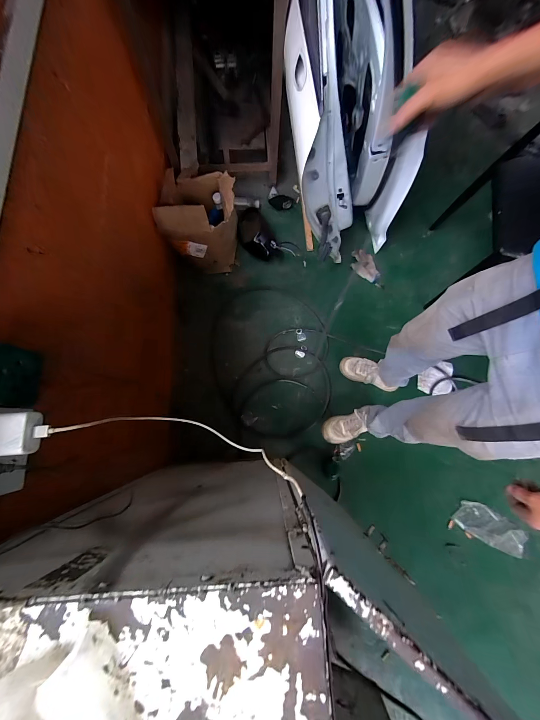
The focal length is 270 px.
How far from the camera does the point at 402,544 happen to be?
1.043m

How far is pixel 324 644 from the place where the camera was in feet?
0.780

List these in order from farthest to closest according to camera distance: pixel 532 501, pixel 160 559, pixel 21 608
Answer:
pixel 532 501 → pixel 160 559 → pixel 21 608

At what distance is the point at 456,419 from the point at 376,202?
0.964 metres

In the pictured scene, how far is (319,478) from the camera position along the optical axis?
1.029m

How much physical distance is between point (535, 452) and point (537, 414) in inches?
3.60

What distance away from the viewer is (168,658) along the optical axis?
23.1cm

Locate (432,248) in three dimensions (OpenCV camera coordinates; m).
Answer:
(0.817, -0.558, 1.336)

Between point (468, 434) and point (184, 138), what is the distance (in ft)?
5.189

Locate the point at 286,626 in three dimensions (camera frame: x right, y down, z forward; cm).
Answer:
(1.5, 23.9, 23.8)

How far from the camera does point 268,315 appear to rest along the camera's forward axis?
1.219m

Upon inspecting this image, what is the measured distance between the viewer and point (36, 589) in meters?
0.257

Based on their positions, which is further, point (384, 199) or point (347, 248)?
point (347, 248)

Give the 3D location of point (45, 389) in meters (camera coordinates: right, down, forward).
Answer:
(-0.406, 0.053, 0.481)

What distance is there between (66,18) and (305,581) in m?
1.190

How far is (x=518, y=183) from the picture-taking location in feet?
2.910

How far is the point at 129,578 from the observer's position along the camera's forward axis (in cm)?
26.5

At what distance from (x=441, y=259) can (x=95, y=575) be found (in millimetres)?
1648

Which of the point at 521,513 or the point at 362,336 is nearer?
the point at 521,513

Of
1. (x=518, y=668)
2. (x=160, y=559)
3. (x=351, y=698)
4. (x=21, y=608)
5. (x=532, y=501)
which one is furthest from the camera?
(x=518, y=668)

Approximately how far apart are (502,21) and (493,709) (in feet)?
10.274

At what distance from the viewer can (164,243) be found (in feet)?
3.574

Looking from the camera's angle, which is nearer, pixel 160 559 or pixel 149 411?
pixel 160 559
